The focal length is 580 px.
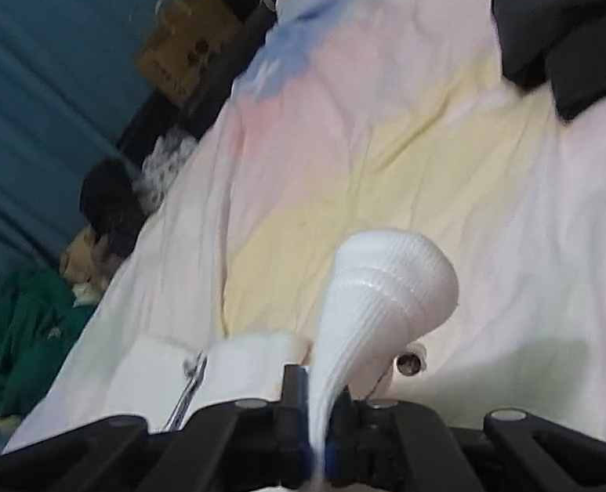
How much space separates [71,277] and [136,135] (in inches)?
18.29

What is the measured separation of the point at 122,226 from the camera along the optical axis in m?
1.307

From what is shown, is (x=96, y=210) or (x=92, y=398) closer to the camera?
(x=92, y=398)

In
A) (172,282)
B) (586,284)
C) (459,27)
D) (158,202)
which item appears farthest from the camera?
(158,202)

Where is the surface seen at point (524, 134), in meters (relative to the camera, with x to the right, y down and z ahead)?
(0.148, -0.075, 0.365)

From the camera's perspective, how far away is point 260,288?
49.9 centimetres

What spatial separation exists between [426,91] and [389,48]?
0.112m

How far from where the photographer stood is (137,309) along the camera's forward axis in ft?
2.017

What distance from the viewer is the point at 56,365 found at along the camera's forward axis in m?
1.254

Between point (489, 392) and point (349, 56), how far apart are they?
45.5 cm

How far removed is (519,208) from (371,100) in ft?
0.814

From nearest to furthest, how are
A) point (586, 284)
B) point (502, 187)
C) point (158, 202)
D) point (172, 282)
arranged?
point (586, 284) < point (502, 187) < point (172, 282) < point (158, 202)

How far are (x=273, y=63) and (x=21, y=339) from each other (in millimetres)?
1007

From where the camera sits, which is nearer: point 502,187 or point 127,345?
point 502,187

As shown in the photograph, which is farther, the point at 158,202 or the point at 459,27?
the point at 158,202

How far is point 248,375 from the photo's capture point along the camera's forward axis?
39.6 cm

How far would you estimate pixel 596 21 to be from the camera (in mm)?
303

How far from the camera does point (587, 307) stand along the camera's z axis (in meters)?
0.257

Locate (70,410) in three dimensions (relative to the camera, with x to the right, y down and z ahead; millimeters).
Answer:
(-260, 184, 600)

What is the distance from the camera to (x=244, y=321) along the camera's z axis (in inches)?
19.18

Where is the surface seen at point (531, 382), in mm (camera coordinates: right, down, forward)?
(109, 66, 260)

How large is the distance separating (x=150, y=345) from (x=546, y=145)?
39.9 centimetres

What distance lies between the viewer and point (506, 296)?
0.305 m
